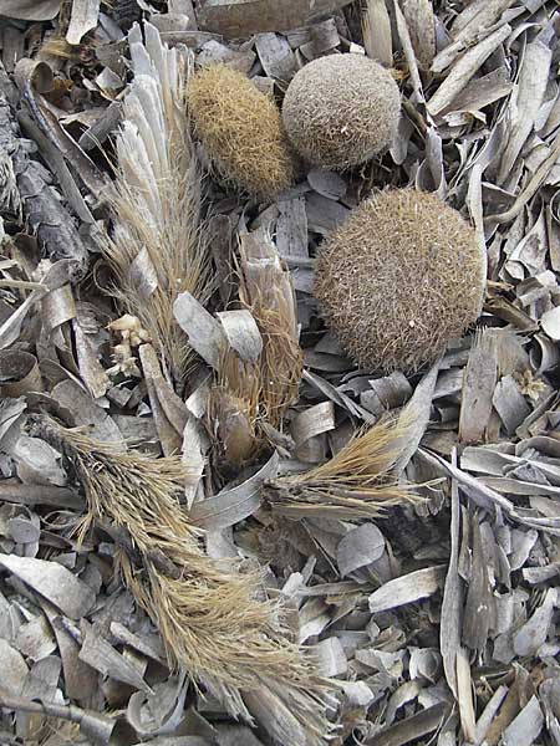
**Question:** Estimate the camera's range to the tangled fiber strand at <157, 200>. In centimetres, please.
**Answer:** About 40.3 centimetres

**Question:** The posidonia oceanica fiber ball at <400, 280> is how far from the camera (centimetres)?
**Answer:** About 38.7 centimetres

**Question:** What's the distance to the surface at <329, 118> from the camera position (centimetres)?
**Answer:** About 39.2 centimetres

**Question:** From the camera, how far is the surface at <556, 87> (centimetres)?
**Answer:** About 43.7 centimetres

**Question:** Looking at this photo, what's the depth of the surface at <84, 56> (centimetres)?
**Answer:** About 42.4 centimetres

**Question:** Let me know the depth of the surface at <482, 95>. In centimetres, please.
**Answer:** About 42.8 centimetres

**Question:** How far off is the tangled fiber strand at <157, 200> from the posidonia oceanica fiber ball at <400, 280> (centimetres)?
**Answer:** About 8.5 centimetres

